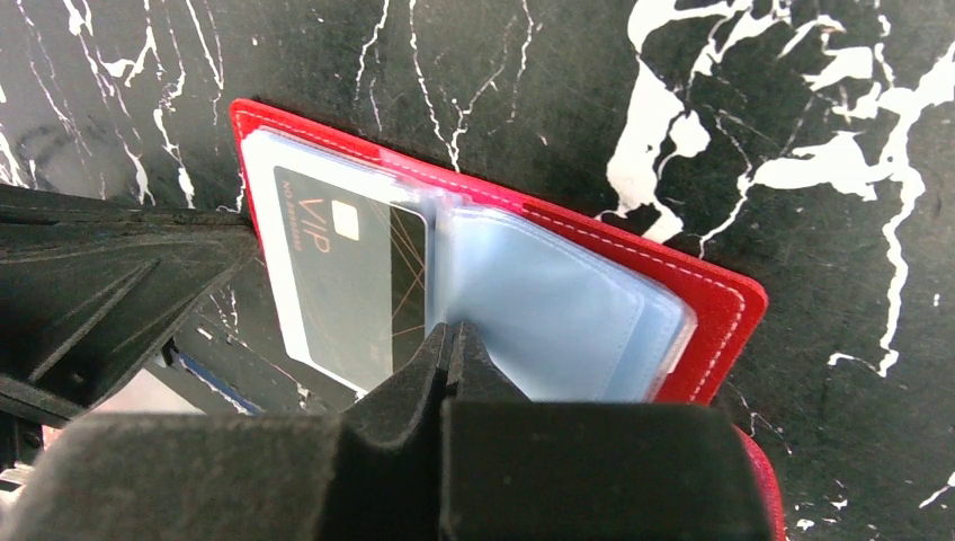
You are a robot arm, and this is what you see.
Along the gripper's pointing direction, the black credit card at (356, 239) lies ahead of the fingertips by 1.8 cm.
The lateral offset of the red cover at (721, 293) from the gripper fingertips is 6.1 cm to the right.
Relative to my fingers, the black credit card at (356, 239) is on my left.
